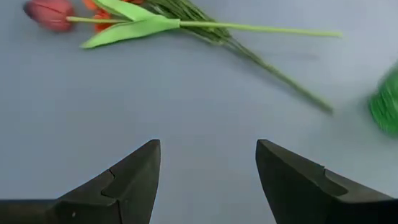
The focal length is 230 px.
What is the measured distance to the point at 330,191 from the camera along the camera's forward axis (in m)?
0.062

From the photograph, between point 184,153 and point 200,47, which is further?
point 200,47

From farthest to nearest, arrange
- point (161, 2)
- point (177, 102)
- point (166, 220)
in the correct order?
point (161, 2), point (177, 102), point (166, 220)

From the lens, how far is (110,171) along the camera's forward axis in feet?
0.236

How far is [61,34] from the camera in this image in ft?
0.810

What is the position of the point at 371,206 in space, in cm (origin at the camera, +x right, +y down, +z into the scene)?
(3.6, 2.0, 4.9)

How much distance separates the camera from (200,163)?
20.1cm

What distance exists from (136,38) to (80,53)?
0.197 ft

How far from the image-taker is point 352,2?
0.305 metres

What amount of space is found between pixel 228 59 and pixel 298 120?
0.094 m

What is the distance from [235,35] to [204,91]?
8.3 centimetres

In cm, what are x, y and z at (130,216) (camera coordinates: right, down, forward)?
(-2.0, 3.0, 6.6)

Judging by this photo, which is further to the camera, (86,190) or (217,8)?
(217,8)

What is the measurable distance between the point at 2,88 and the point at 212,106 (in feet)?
0.658

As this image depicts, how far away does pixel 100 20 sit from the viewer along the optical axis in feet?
0.793

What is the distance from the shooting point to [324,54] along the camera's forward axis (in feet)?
0.866

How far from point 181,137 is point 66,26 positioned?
16.8 centimetres

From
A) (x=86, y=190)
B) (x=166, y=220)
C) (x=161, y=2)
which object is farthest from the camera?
(x=161, y=2)

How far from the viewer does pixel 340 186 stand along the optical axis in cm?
6.5

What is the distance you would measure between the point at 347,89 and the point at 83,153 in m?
0.264

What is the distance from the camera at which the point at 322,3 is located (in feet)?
0.985

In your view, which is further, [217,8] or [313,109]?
[217,8]

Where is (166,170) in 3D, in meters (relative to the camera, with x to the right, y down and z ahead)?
(-0.027, 0.049, 0.196)
